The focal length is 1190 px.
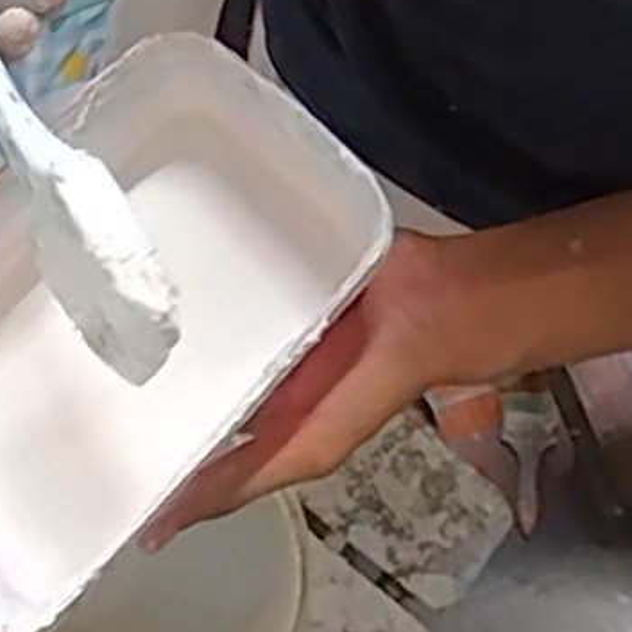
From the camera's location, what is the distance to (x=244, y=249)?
1.452ft

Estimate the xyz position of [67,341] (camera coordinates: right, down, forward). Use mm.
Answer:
(-91, 9, 438)

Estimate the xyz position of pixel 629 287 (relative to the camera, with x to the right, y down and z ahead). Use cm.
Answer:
(11.1, -1.2, 44.3)

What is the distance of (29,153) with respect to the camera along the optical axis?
32.3 cm

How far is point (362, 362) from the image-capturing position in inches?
16.44

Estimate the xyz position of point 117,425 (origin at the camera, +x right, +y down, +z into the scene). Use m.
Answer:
(-0.072, 0.039, 0.435)

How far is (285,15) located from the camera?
1.854ft

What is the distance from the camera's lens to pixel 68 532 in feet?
1.400

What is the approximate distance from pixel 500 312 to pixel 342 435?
7.5cm

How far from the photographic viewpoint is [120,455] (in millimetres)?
434

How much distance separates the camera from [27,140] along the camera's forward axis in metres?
0.325

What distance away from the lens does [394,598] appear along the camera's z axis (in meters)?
0.859

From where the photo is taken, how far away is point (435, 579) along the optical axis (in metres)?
0.851

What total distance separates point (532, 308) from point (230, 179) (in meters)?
0.118
